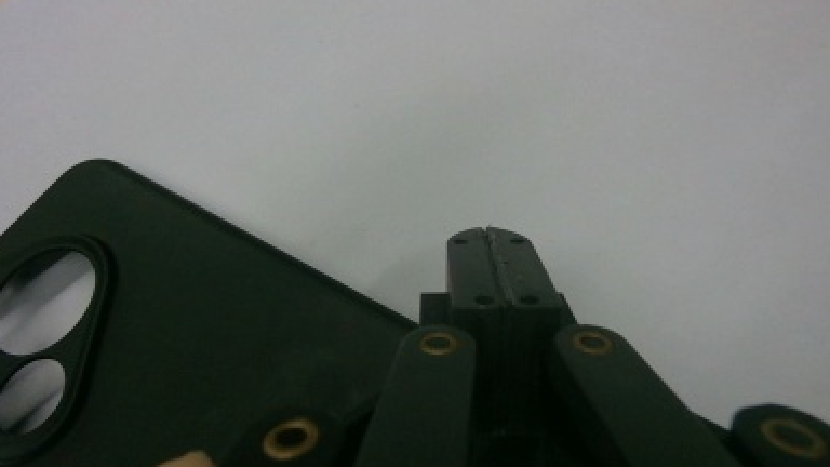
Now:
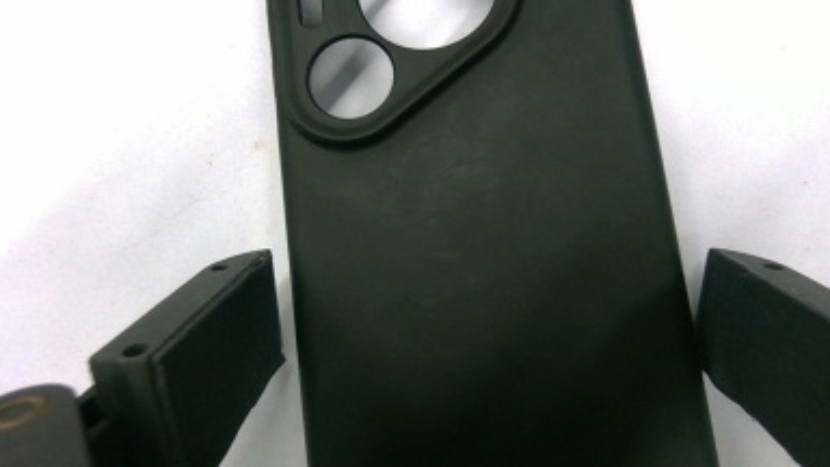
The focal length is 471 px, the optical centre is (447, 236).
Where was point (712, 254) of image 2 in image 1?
on the gripper
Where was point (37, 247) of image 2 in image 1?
out of view
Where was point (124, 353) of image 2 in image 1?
on the gripper
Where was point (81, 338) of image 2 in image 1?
out of view
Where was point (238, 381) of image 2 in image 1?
on the gripper
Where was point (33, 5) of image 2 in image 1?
out of view
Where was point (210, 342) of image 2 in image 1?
on the gripper
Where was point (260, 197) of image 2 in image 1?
out of view
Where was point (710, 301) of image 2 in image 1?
on the gripper
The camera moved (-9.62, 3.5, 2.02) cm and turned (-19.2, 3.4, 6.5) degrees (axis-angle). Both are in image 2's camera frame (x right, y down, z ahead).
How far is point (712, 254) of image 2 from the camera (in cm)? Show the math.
In image 1: it moves with the camera, so can't triangulate
Depth by eye ≈ 8.4 cm
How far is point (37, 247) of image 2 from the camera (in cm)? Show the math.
In image 1: out of view, so can't triangulate
Depth by eye ≈ 10.8 cm
